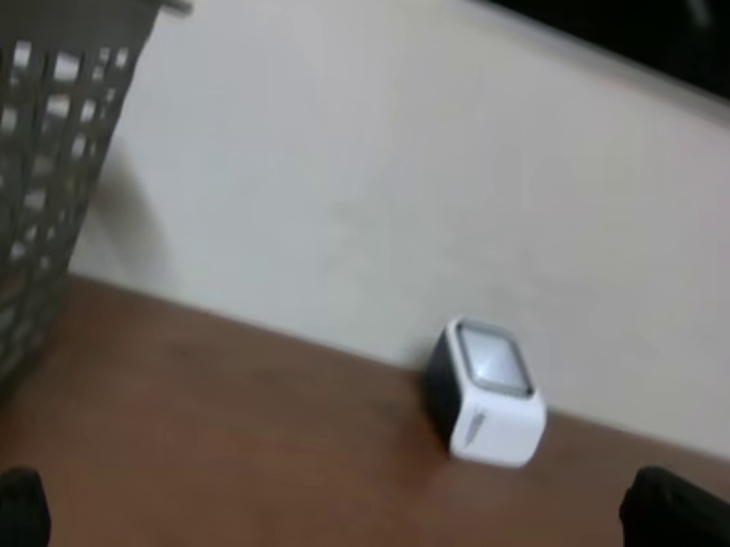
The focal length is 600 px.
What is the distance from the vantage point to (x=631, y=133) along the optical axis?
1.939 ft

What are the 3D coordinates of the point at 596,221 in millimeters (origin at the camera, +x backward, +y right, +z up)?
(-620, 232, 52)

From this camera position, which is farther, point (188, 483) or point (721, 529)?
point (188, 483)

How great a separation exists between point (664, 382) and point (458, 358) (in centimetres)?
30.6

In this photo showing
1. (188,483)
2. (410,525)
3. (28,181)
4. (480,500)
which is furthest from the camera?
(480,500)

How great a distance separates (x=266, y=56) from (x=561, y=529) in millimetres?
474

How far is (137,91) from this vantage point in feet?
1.71

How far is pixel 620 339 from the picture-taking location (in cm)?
67.2

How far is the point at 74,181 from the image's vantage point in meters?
0.33

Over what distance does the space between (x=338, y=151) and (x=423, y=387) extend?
25.6 centimetres

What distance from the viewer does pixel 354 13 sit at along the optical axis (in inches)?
20.64

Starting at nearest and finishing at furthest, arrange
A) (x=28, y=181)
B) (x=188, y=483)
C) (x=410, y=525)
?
1. (x=28, y=181)
2. (x=188, y=483)
3. (x=410, y=525)

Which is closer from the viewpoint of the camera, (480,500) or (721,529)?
(721,529)

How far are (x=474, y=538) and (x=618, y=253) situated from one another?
1.125 ft

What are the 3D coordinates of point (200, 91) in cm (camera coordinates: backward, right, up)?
(-52.8, -14.7, 16.2)

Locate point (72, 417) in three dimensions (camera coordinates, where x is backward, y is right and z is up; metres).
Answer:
(-0.390, -0.198, -0.097)

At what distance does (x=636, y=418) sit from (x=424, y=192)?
1.252ft

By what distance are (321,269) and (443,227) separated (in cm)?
12.8

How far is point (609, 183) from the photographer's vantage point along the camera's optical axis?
0.61 m

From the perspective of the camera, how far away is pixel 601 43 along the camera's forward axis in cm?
56.2

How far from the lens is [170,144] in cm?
54.1

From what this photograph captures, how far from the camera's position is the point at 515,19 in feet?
1.79
